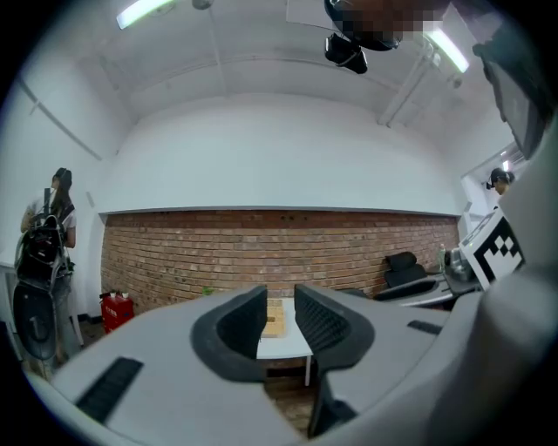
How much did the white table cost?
Can't tell from a photo.
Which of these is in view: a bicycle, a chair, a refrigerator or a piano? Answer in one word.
Chair
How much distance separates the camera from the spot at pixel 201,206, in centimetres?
The spot at pixel 201,206 has a depth from the camera of 91.1 centimeters.
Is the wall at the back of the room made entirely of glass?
No, the back wall is brick below and plain white above.
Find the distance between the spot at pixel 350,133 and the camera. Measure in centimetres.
The spot at pixel 350,133 is at a depth of 121.0 centimeters.
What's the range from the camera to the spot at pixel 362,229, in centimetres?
The spot at pixel 362,229 is at a depth of 107.4 centimeters.
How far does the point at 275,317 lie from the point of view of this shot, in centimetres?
The camera is separated from the point at 275,317 by 47.1 centimeters.
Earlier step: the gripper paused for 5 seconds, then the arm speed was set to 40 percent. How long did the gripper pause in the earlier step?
The gripper paused for 5 seconds.
